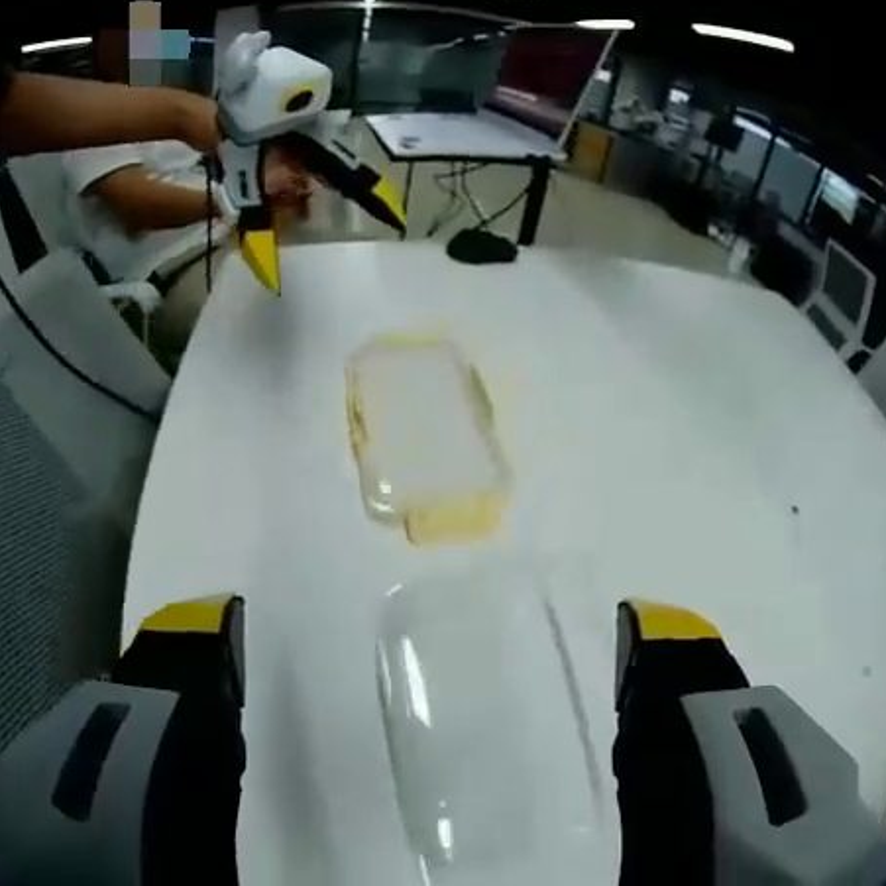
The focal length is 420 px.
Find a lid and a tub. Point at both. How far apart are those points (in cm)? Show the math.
Lid: pixel (423, 433), depth: about 31.9 cm
Tub: pixel (488, 737), depth: about 17.9 cm
Offset across the image: about 16.9 cm
Depth offset = 31.9 - 17.9 = 14.0 cm
Total distance = sqrt(offset across the image^2 + depth offset^2) = sqrt(16.9^2 + 14.0^2) = 21.9 cm
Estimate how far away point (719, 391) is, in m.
0.402
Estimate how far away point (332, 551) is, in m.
0.250
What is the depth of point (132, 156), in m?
0.571
